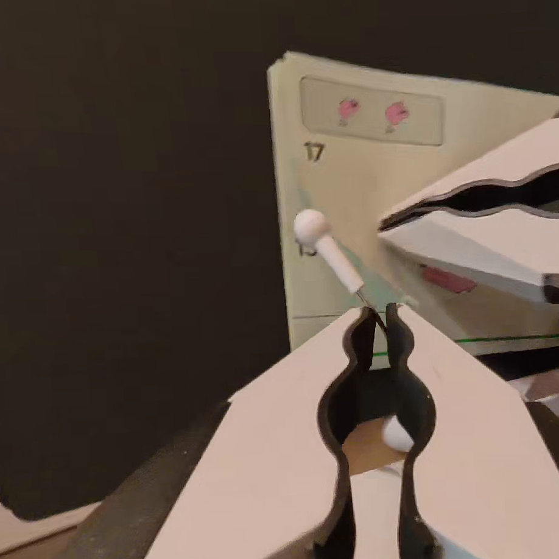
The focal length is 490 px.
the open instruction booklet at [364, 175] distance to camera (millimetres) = 165
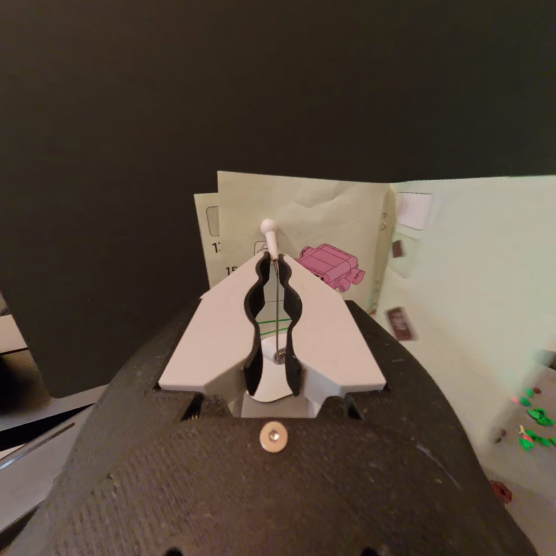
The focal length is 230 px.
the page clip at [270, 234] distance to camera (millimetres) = 142
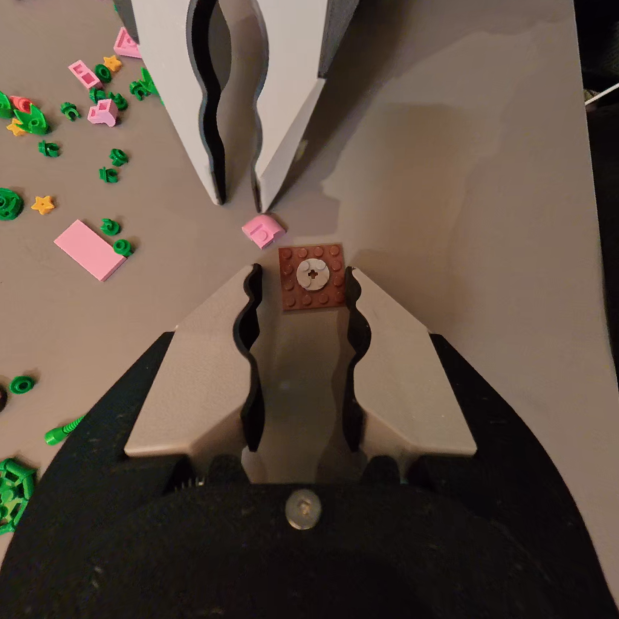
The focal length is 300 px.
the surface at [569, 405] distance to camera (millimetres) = 147
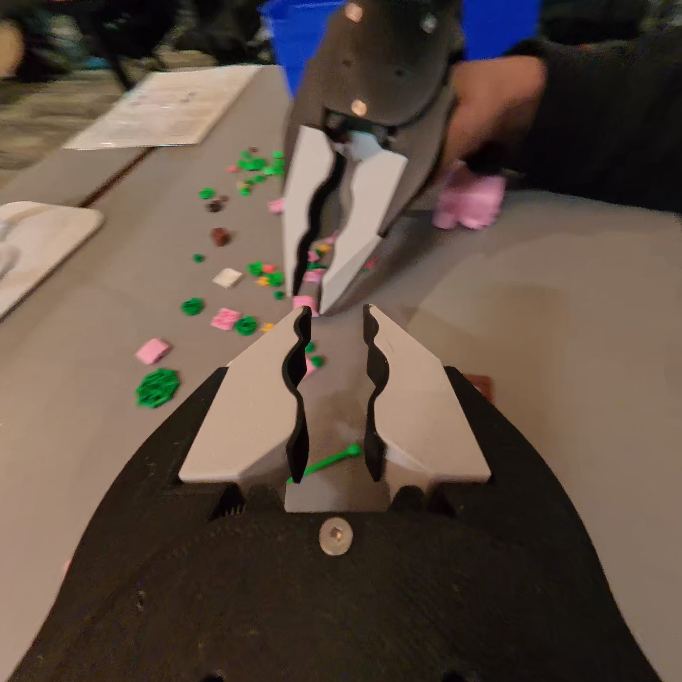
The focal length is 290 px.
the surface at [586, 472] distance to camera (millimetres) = 151
